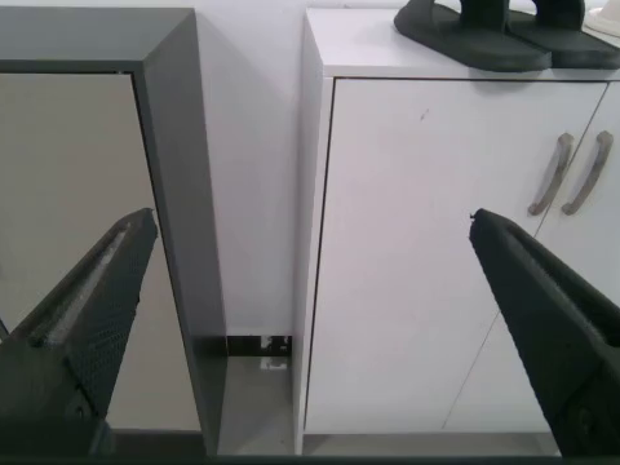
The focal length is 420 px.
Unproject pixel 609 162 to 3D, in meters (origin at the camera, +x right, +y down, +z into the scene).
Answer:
(0.289, -0.068, 0.432)

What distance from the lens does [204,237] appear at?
2.116ft

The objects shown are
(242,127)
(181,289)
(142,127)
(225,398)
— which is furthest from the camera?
(225,398)

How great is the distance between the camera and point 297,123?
0.653m

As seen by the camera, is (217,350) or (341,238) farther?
(217,350)

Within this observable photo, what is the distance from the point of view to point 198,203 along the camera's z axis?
581 millimetres

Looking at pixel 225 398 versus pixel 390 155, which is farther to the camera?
pixel 225 398

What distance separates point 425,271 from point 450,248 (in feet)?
0.130

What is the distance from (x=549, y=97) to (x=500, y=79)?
51 millimetres

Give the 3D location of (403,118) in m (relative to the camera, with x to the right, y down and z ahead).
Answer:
(0.081, -0.101, 0.382)

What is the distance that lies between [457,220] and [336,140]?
0.164 m

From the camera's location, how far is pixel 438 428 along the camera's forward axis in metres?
0.727

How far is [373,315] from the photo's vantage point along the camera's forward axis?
0.538 metres

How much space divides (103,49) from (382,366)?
509 mm

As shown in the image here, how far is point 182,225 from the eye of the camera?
1.601 feet

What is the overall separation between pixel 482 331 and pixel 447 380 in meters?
0.111

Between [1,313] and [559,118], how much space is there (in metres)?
0.638

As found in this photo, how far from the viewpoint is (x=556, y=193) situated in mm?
444

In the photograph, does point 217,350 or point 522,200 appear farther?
point 217,350

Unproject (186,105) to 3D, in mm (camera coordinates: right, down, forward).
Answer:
(-148, -151, 499)

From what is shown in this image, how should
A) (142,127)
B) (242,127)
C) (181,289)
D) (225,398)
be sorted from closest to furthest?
(142,127), (181,289), (242,127), (225,398)

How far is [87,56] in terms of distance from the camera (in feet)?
1.117

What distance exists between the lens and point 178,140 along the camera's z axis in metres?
0.462
